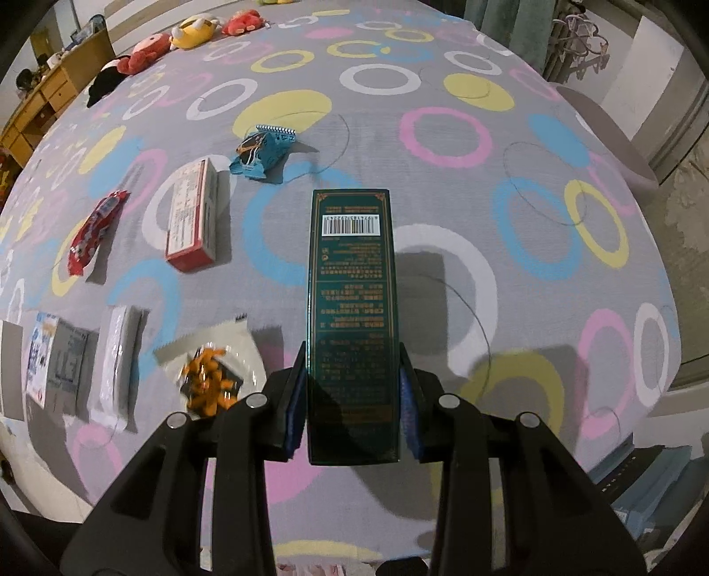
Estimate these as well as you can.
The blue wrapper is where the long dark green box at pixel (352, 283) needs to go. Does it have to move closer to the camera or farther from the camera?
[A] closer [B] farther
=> B
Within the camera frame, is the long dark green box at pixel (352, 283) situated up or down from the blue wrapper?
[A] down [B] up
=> A
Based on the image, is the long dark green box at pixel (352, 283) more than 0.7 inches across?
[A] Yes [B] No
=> A
